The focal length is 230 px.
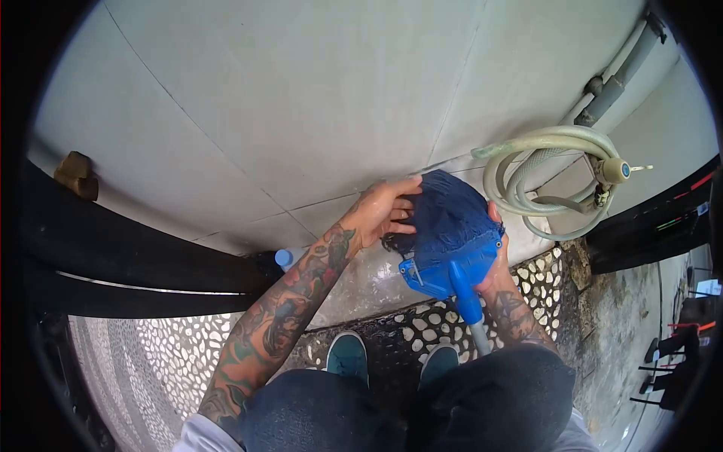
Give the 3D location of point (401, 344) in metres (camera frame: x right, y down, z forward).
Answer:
(0.071, 0.310, 0.545)

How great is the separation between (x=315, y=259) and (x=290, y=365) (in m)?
0.442

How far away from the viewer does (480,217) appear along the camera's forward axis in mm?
325

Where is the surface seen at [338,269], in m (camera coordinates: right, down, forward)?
(-0.048, 0.058, 0.300)

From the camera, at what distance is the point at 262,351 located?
226 mm

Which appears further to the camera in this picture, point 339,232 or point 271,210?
point 271,210

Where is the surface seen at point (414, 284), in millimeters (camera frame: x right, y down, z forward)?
(66, 97, 372)

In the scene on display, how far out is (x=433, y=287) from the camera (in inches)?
14.35

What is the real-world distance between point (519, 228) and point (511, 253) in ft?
0.298

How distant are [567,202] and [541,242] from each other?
34.5 cm

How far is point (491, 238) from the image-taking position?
30.9cm

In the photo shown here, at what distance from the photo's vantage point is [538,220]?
2.128 ft

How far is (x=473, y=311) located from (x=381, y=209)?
0.224 metres

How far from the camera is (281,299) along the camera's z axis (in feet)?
0.842

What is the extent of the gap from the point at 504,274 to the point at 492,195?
0.522ft

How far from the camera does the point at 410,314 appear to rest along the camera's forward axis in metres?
0.569

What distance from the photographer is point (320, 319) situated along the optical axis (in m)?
0.599

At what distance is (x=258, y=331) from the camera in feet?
0.761

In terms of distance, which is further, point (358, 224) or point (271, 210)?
point (271, 210)

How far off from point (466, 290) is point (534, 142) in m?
0.245
